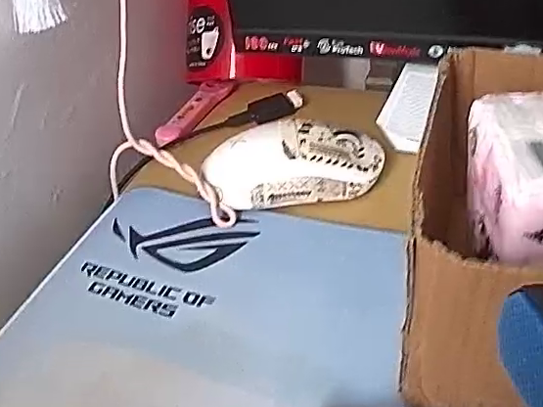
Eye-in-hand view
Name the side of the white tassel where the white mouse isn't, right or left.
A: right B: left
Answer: B
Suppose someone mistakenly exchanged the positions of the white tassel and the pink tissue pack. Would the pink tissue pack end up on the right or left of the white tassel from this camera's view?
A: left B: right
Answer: A
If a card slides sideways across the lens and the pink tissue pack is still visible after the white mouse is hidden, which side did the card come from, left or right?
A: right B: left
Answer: B
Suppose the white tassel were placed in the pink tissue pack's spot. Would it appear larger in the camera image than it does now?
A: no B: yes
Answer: B
